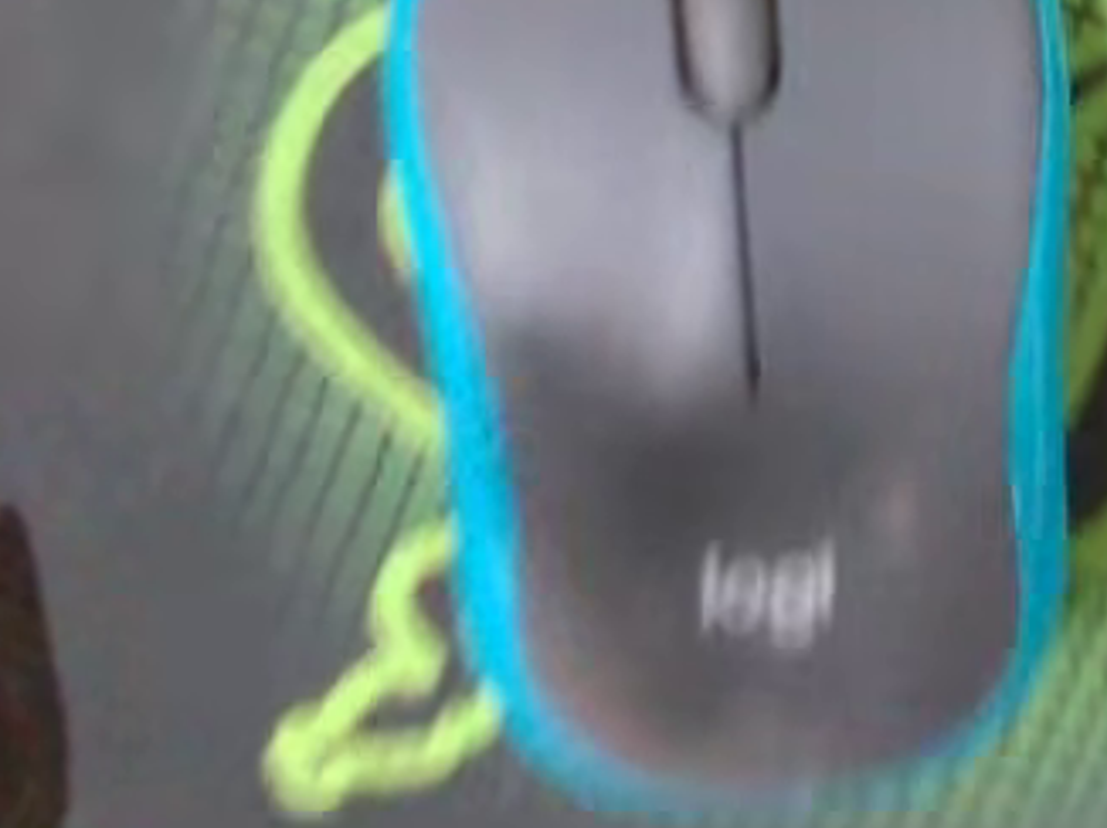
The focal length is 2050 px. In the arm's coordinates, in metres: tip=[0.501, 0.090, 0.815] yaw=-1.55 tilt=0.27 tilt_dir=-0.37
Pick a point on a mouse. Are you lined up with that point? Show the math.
Mouse: pixel (735, 290)
Going straight down, the gripper lands at: (816, 418)
Error right in the picture: about -0.006 m
Error up in the picture: about 0.010 m
Picture right, in the arm's axes = (cos(yaw), sin(yaw)) = (cos(-1.55), sin(-1.55)) = (0.021, -1.000)
Picture up, in the arm's axes = (-sin(yaw), cos(yaw)) = (1.000, 0.021)
Move = error right * picture right + error up * picture up = -0.006 * (0.021, -1.000) + 0.010 * (1.000, 0.021) = (0.010, 0.006) m
Target = tip + move = (0.501, 0.090) + (0.010, 0.006) = (0.511, 0.096) m
Distance to move = sqrt(0.010^2 + 0.006^2) = 0.012 m
Lined up (within 0.02 m)? 0.012 < 0.02, so yes
